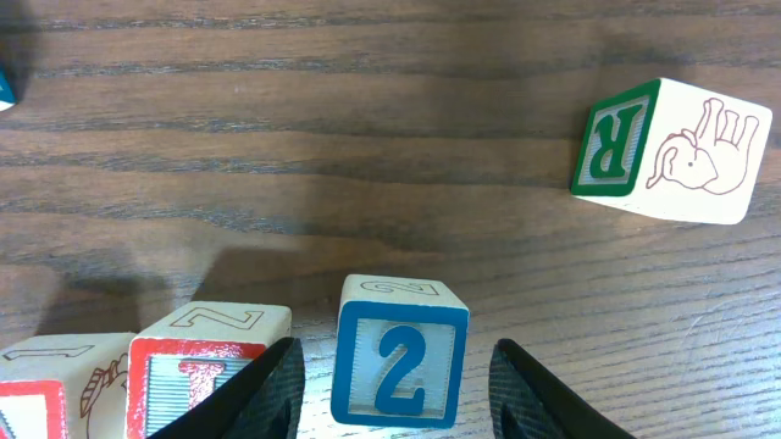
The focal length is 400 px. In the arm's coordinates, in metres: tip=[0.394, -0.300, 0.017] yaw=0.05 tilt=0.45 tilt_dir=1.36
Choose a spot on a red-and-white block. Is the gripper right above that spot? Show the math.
Red-and-white block: at (64, 371)
Going straight down, the gripper lands at: (390, 360)
Offset right in the picture ≈ -0.073 m
Offset up in the picture ≈ 0.000 m
Picture right, in the arm's axes = (cos(yaw), sin(yaw)) = (cos(0.05), sin(0.05)) = (0.999, 0.050)
Picture up, in the arm's axes = (-sin(yaw), cos(yaw)) = (-0.050, 0.999)
Move = offset right * picture right + offset up * picture up = -0.073 * (0.999, 0.050) + 0.000 * (-0.050, 0.999) = (-0.073, -0.004) m
Goal = tip + move = (0.394, -0.300) + (-0.073, -0.004) = (0.321, -0.304) m
Distance to move = sqrt((-0.073)^2 + (-0.004)^2) = 0.073 m
Lined up (within 0.02 m)? 0.073 >= 0.02, so no
